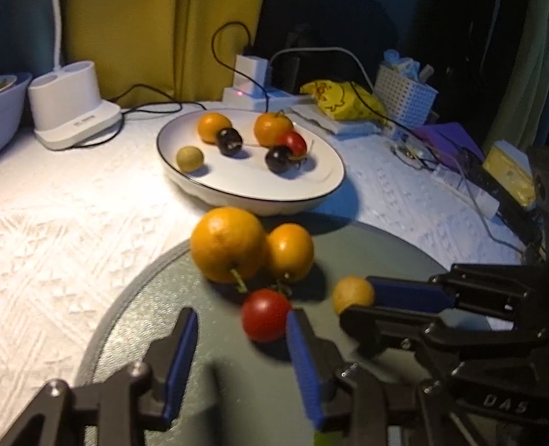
The estimated depth of the point at (370, 153) from the camera is 38.4 cm.
The camera is separated from the point at (14, 253) by 13.2 cm.
From the lens, the point at (368, 165) is about 35.2 cm away.
In the real scene, the point at (174, 387) and the point at (288, 36) are separated by 55.1 cm, point to point.
From where the picture was taken, the point at (68, 175) is about 20.7 cm away.
The point at (174, 387) has a depth from the camera of 6.6 cm.
